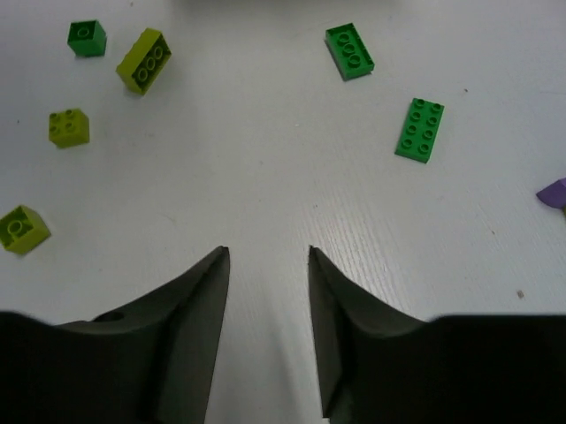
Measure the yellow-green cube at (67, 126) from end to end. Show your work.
Real size ≈ 3.7 cm
Edges: (66, 110), (70, 146)
Size in pixels = √((70 − 66)² + (146 − 110)²) = 36 px
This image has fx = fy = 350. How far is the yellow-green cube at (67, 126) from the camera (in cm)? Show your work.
Distance = focal length × real size / size in pixels = 350 × 3.7 / 36 = 36.0 cm
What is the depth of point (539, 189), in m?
0.316
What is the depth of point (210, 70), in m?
0.386
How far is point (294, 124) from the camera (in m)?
0.356
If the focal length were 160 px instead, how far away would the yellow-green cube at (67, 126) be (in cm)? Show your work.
Distance = focal length × real size / size in pixels = 160 × 3.7 / 36 = 16.4 cm
